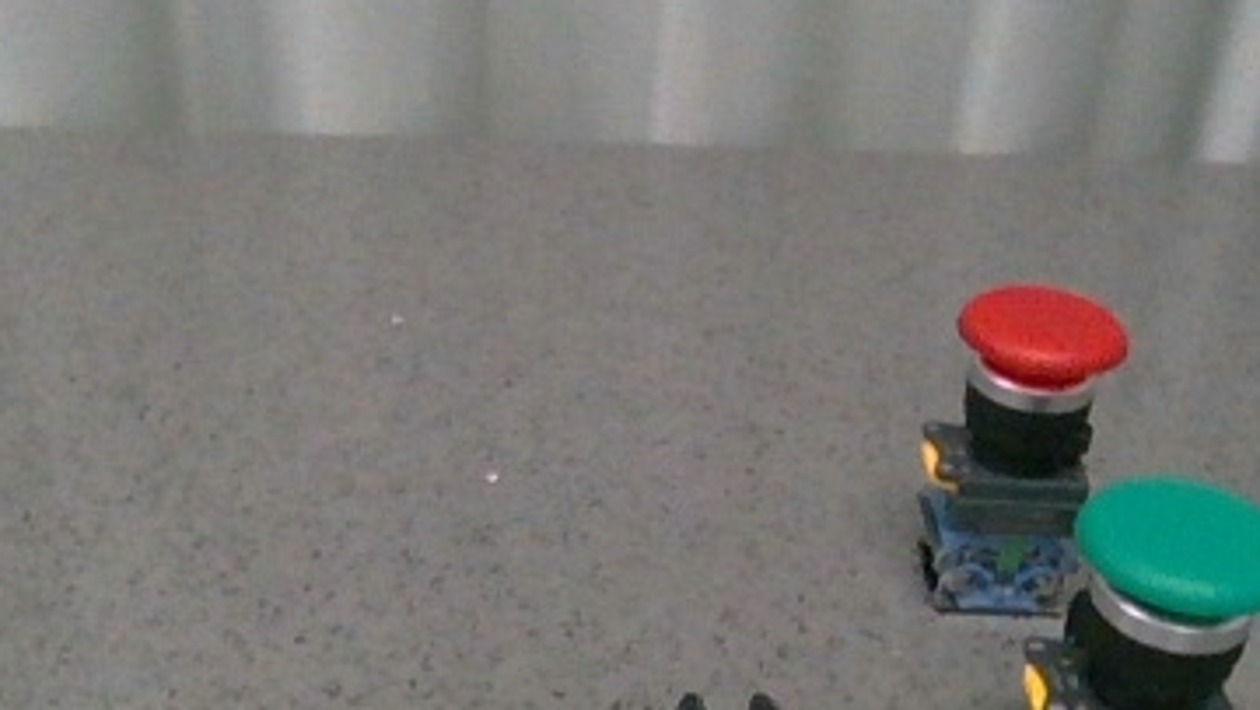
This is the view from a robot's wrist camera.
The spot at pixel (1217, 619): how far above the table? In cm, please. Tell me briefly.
Its height is 6.6cm.

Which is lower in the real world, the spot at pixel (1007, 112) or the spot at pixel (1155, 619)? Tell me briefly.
It's the spot at pixel (1007, 112).

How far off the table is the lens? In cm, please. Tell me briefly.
The camera is at 20.9cm.

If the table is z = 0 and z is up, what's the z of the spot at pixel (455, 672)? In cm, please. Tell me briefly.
It's 0.0cm up.

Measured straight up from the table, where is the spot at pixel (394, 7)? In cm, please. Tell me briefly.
It's 5.5cm up.

